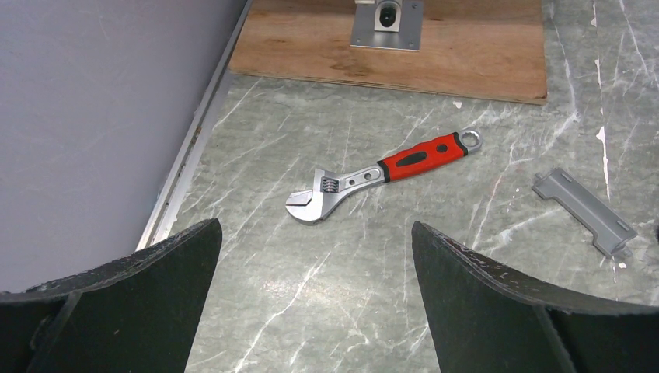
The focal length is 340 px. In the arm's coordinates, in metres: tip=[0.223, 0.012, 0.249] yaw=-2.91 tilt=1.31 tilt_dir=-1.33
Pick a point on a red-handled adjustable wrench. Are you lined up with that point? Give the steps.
Red-handled adjustable wrench: pixel (312, 203)
Where the gripper would land if it went straight down: (334, 294)
Error right in the picture: about -0.025 m
Error up in the picture: about 0.102 m
Picture right, in the arm's axes = (cos(yaw), sin(yaw)) = (cos(-2.91), sin(-2.91)) = (-0.973, -0.230)
Picture up, in the arm's axes = (-sin(yaw), cos(yaw)) = (0.230, -0.973)
Move = error right * picture right + error up * picture up = -0.025 * (-0.973, -0.230) + 0.102 * (0.230, -0.973) = (0.048, -0.093) m
Goal = tip + move = (0.223, 0.012) + (0.048, -0.093) = (0.271, -0.081) m
Distance to move = sqrt(0.048^2 + (-0.093)^2) = 0.105 m
Lined up (within 0.02 m)? 0.105 >= 0.02, so no
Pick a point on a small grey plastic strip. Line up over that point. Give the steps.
Small grey plastic strip: pixel (556, 186)
Where the gripper would land if it went straight down: (334, 294)
Error right in the picture: about 0.261 m
Error up in the picture: about 0.117 m
Picture right, in the arm's axes = (cos(yaw), sin(yaw)) = (cos(-2.91), sin(-2.91)) = (-0.973, -0.230)
Picture up, in the arm's axes = (-sin(yaw), cos(yaw)) = (0.230, -0.973)
Move = error right * picture right + error up * picture up = 0.261 * (-0.973, -0.230) + 0.117 * (0.230, -0.973) = (-0.227, -0.174) m
Goal = tip + move = (0.223, 0.012) + (-0.227, -0.174) = (-0.004, -0.162) m
Distance to move = sqrt((-0.227)^2 + (-0.174)^2) = 0.286 m
Lined up before the move (within 0.02 m)? 0.286 >= 0.02, so no
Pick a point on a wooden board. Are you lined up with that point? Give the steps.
Wooden board: pixel (479, 58)
Where the gripper would land if it went straight down: (334, 294)
Error right in the picture: about 0.202 m
Error up in the picture: about 0.310 m
Picture right, in the arm's axes = (cos(yaw), sin(yaw)) = (cos(-2.91), sin(-2.91)) = (-0.973, -0.230)
Picture up, in the arm's axes = (-sin(yaw), cos(yaw)) = (0.230, -0.973)
Move = error right * picture right + error up * picture up = 0.202 * (-0.973, -0.230) + 0.310 * (0.230, -0.973) = (-0.125, -0.348) m
Goal = tip + move = (0.223, 0.012) + (-0.125, -0.348) = (0.098, -0.336) m
Distance to move = sqrt((-0.125)^2 + (-0.348)^2) = 0.370 m
Lined up (within 0.02 m)? 0.370 >= 0.02, so no
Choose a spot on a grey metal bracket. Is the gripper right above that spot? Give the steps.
Grey metal bracket: pixel (403, 40)
Where the gripper would land if it went straight down: (334, 294)
Error right in the picture: about 0.101 m
Error up in the picture: about 0.346 m
Picture right, in the arm's axes = (cos(yaw), sin(yaw)) = (cos(-2.91), sin(-2.91)) = (-0.973, -0.230)
Picture up, in the arm's axes = (-sin(yaw), cos(yaw)) = (0.230, -0.973)
Move = error right * picture right + error up * picture up = 0.101 * (-0.973, -0.230) + 0.346 * (0.230, -0.973) = (-0.019, -0.360) m
Goal = tip + move = (0.223, 0.012) + (-0.019, -0.360) = (0.204, -0.348) m
Distance to move = sqrt((-0.019)^2 + (-0.360)^2) = 0.361 m
Lined up (within 0.02 m)? 0.361 >= 0.02, so no
